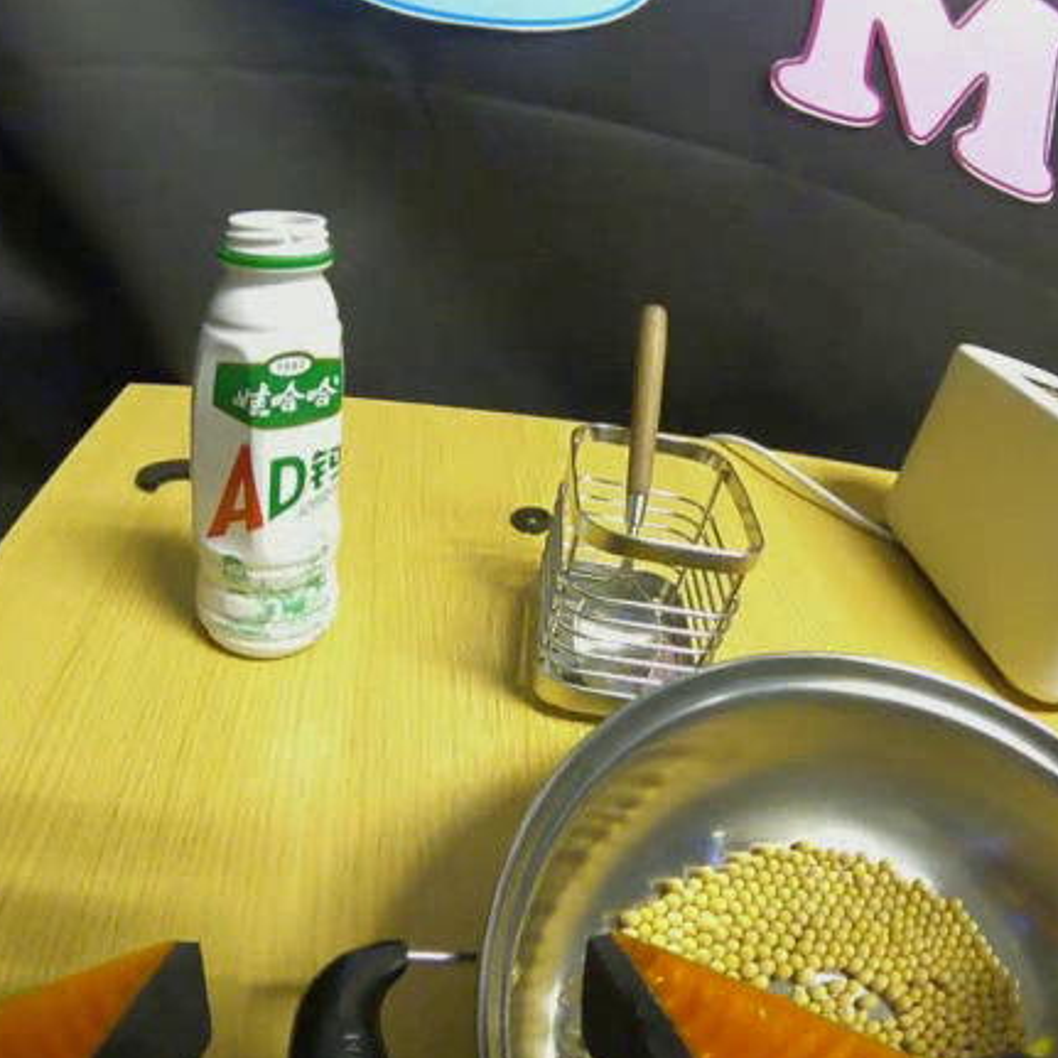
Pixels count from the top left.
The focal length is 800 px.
Operator: What's the minimum gripper opening that fits around the white bottle? Tell me briefly.
Robot: Around 53 millimeters across.
Operator: Estimate the true distance between the steel pot near (789, 754) and the white bottle near (266, 435). Tell me briefly.
Robot: Straight line: 227 millimeters.
Operator: What is the depth value of the steel pot? Tell me briefly.
Robot: Depth: 264 millimeters.
